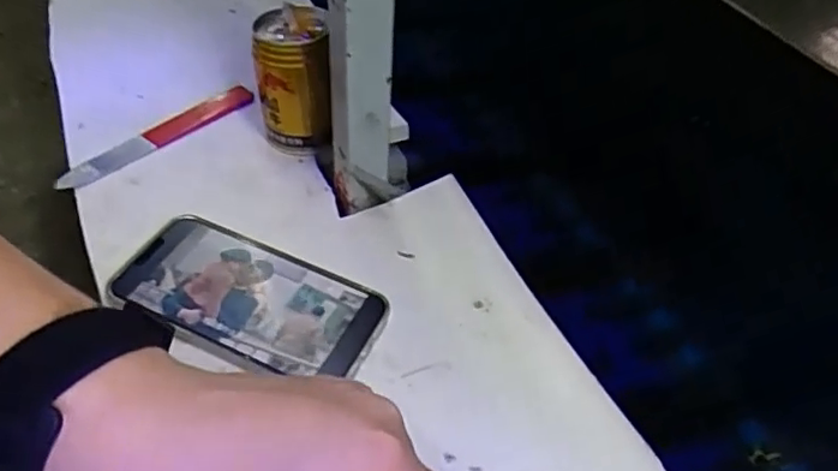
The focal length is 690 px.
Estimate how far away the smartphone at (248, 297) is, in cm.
43.1
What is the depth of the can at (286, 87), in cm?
52.0
